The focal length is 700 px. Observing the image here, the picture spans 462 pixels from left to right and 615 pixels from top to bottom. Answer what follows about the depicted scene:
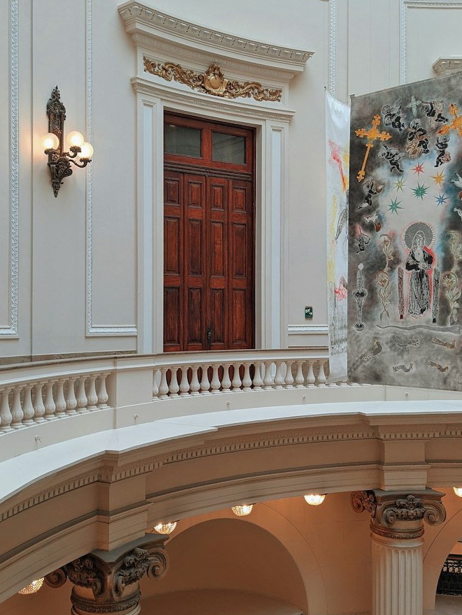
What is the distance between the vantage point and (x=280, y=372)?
7.66 meters

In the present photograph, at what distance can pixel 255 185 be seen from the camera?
1018cm

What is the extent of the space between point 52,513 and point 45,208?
11.6 ft

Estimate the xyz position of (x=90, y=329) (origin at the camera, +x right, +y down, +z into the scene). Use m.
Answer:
(-1.63, 0.25, 8.05)

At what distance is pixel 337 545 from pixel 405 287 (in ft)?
16.1

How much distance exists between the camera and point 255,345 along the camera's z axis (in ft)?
33.0

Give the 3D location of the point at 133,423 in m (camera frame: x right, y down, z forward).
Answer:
(-0.85, 1.01, 6.07)

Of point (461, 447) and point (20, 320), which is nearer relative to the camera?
point (20, 320)

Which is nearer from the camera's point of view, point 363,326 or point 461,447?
point 363,326

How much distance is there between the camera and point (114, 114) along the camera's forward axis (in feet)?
27.6

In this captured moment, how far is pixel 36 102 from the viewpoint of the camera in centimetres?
738

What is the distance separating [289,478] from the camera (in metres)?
7.90

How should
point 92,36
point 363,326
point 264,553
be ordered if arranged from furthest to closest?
1. point 264,553
2. point 92,36
3. point 363,326

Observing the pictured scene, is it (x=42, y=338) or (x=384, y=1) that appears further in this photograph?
(x=384, y=1)

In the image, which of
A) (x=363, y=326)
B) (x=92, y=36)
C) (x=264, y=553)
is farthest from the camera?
(x=264, y=553)

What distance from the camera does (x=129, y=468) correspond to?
580 cm

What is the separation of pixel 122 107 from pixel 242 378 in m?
3.60

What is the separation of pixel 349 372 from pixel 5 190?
3.88m

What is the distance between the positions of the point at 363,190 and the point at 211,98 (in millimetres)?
3615

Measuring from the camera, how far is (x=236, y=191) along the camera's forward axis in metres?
10.0

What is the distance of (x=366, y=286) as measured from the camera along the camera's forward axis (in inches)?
266

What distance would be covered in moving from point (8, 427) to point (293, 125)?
7.09m

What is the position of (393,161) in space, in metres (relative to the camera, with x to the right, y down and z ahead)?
(1.48, -1.33, 6.47)
